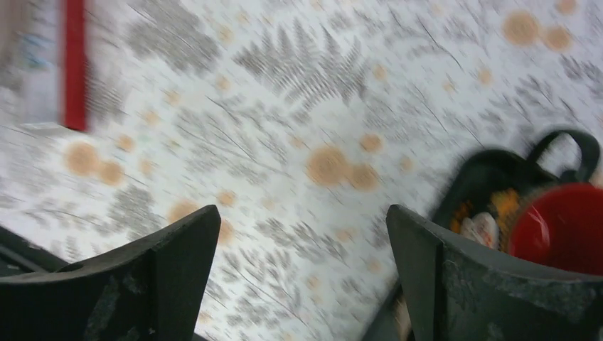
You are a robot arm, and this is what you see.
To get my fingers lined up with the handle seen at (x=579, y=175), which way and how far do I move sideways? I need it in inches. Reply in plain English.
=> I need to move sideways to line up with the handle seen at (x=579, y=175), and the move is 8.3 in right.
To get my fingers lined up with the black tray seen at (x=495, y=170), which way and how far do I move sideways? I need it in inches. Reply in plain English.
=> I need to move sideways to line up with the black tray seen at (x=495, y=170), and the move is 8.2 in right.
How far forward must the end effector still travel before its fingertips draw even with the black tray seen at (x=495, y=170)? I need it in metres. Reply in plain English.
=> To be level with the black tray seen at (x=495, y=170), the gripper must still advance 0.135 m.
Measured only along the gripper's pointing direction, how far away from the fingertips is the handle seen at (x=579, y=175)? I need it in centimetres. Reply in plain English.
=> The axial distance from the jaws to the handle seen at (x=579, y=175) is 6.6 cm.
